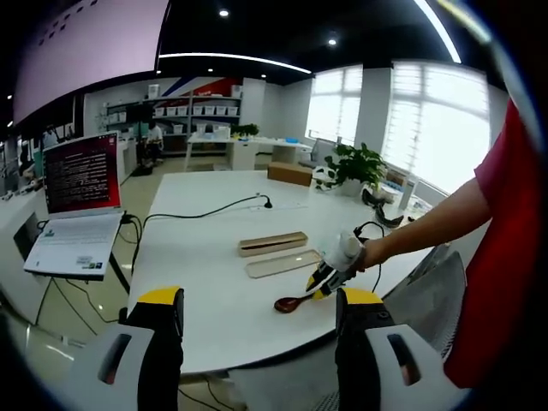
Distance (the potted plant at pixel column 355, row 168, pixel column 360, row 210): 0.29 metres
